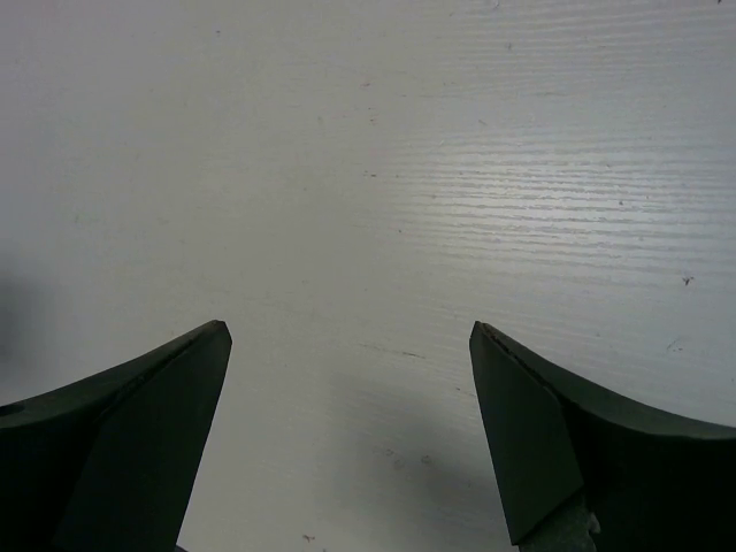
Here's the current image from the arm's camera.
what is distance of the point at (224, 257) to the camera Estimated at 11.3 inches.
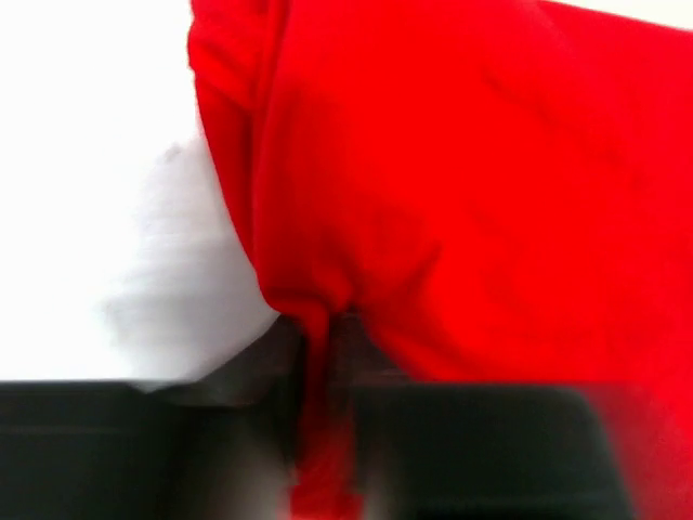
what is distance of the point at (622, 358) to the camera Estimated at 6.3 inches.
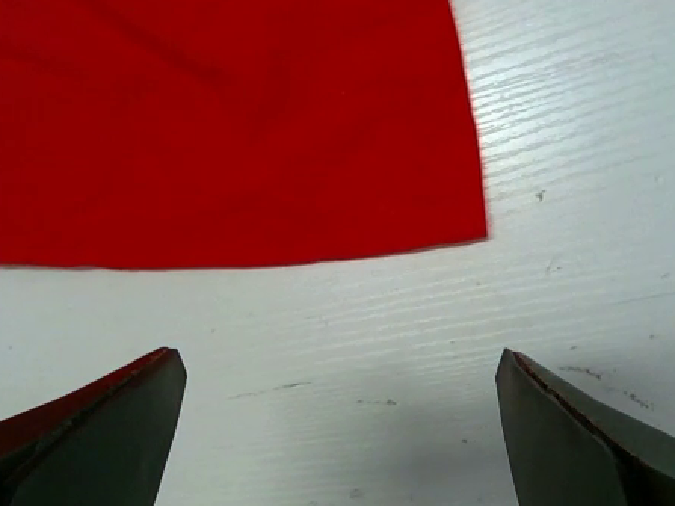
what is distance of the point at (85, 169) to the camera Estimated at 10.5 inches.
